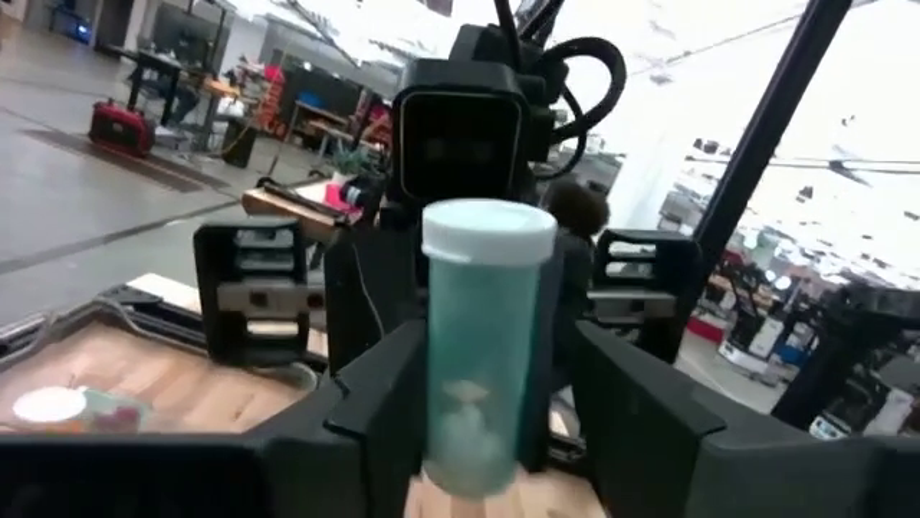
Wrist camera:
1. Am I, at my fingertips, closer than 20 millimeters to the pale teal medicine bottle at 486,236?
No.
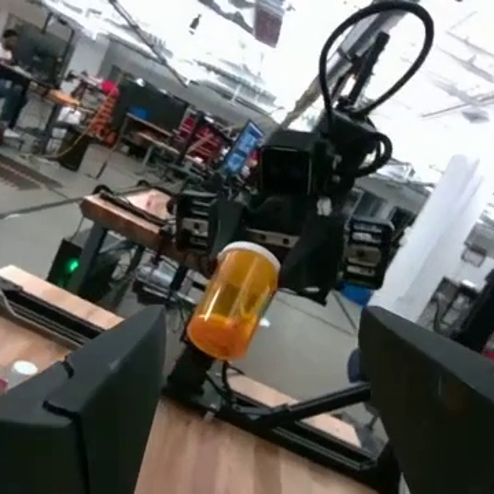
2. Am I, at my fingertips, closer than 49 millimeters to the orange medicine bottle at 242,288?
No.
